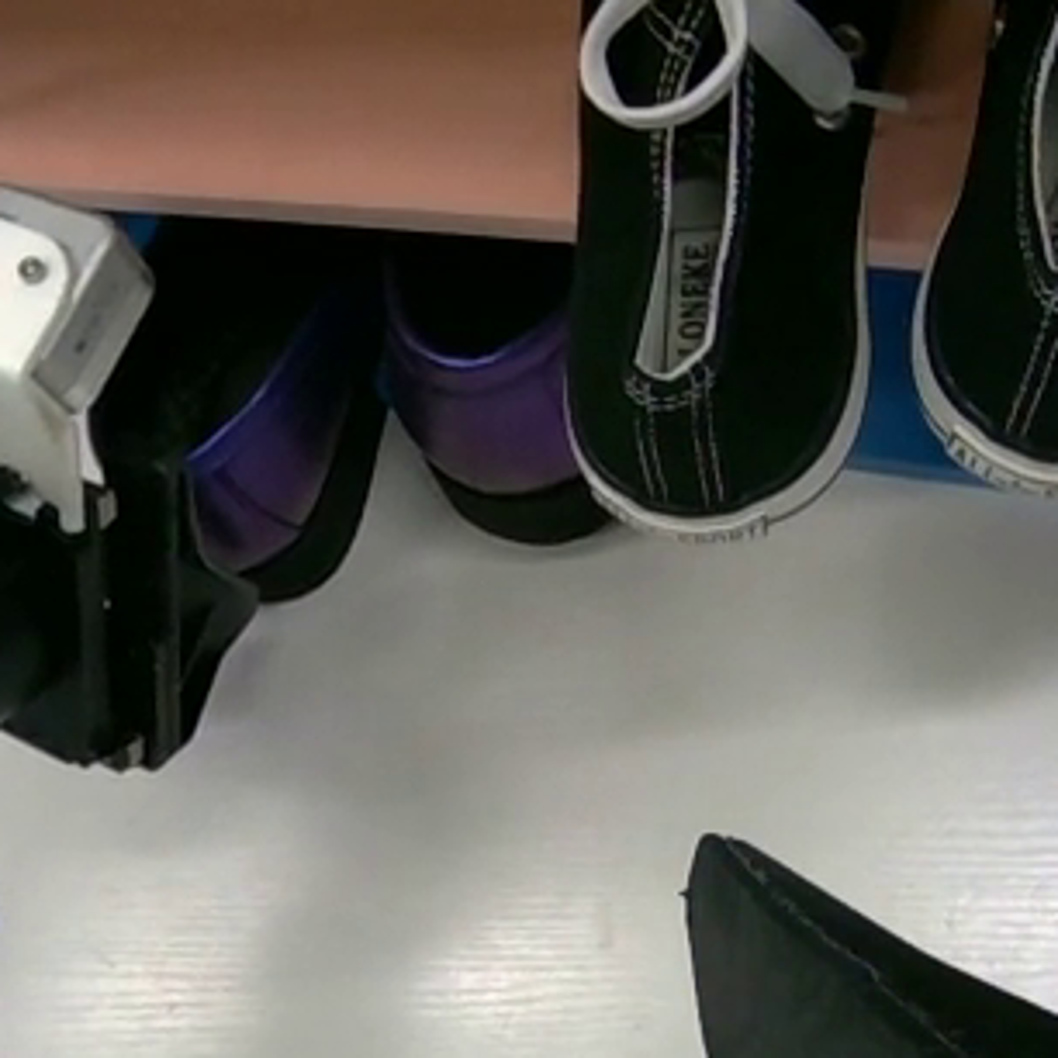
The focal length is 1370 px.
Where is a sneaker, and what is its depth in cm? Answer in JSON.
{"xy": [741, 8], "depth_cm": 24.7}
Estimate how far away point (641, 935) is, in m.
0.435
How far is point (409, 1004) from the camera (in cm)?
45.5
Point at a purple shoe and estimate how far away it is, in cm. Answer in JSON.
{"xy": [471, 309], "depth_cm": 38.1}
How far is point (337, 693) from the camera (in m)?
0.492
